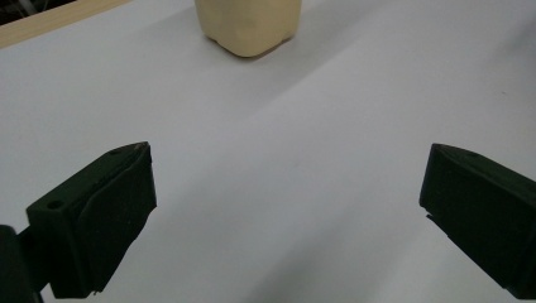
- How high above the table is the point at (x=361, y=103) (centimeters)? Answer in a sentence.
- Measured up from the table, the point at (x=361, y=103) is at 0.0 cm.
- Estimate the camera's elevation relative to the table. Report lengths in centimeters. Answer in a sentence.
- The lens's height over the table is 16.3 cm.
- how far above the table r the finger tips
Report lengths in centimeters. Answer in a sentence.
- The fingertips are 7.1 cm off the table.
